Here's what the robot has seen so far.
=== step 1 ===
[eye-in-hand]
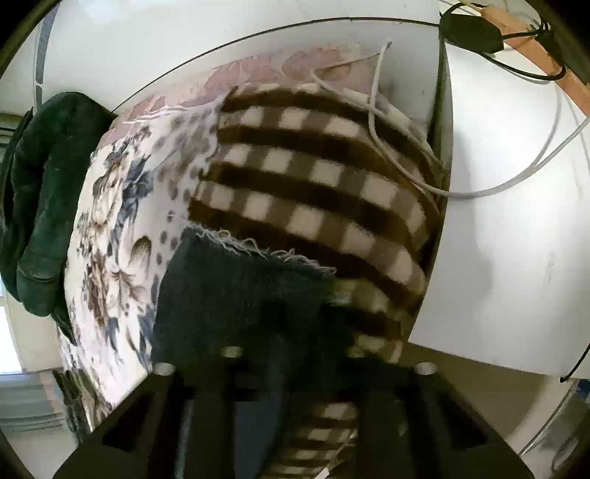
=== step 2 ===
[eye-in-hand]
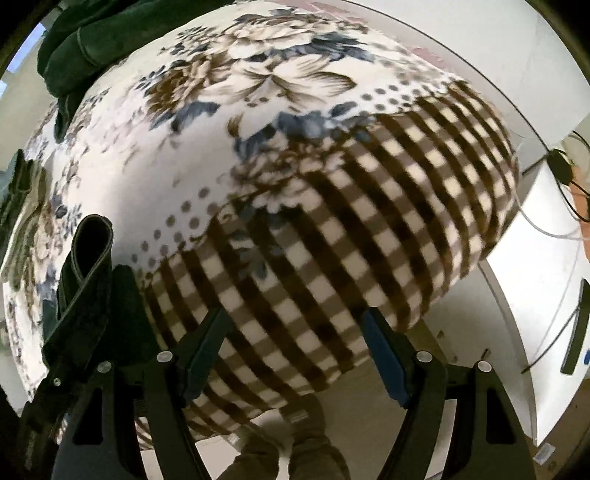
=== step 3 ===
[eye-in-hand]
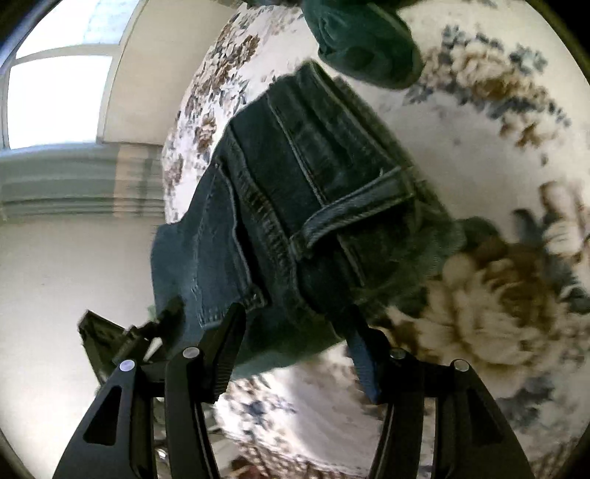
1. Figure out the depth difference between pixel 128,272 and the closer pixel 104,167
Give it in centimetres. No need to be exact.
40 cm
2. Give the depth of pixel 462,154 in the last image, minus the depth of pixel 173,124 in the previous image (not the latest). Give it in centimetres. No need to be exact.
-15 cm
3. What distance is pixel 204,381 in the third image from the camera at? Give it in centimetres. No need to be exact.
7 cm
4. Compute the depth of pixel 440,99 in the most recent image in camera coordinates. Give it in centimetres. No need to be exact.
11 cm
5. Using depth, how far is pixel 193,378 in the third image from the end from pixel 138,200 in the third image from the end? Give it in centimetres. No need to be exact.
28 cm
